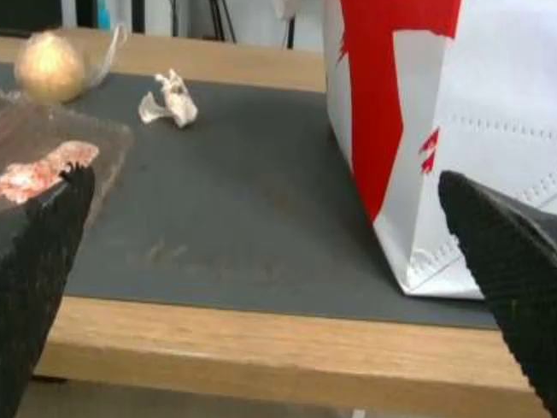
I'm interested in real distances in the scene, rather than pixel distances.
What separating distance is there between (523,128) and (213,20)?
2.74 m

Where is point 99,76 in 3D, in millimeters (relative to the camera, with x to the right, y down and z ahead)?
(-246, -137, 540)

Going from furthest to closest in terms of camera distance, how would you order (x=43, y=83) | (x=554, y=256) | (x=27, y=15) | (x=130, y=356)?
(x=27, y=15)
(x=43, y=83)
(x=130, y=356)
(x=554, y=256)

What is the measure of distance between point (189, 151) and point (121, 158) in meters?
0.07

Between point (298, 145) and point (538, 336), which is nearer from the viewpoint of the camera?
point (538, 336)

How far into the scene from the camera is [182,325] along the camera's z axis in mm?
262

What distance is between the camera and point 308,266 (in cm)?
32.1

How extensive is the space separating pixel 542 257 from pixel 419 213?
0.21m

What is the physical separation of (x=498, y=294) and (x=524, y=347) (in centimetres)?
1.1

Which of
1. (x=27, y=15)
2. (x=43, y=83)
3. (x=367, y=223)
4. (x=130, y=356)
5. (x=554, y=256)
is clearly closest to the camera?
(x=554, y=256)

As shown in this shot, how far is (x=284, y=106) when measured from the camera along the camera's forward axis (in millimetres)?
571

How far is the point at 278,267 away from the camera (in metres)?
0.32

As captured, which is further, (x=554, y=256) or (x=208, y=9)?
(x=208, y=9)

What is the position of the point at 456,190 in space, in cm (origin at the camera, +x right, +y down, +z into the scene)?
(4.9, -0.4, 12.1)

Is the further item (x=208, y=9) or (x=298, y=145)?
(x=208, y=9)

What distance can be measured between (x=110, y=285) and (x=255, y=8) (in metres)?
2.88

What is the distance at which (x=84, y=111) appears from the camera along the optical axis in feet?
1.55

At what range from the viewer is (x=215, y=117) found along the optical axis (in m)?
0.51

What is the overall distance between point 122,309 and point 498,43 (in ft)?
0.86

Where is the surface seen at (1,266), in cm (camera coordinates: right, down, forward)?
(-5.4, 0.9, 7.6)

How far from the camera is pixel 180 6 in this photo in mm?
1995

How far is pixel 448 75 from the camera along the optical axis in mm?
263

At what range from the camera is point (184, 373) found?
25.2 centimetres
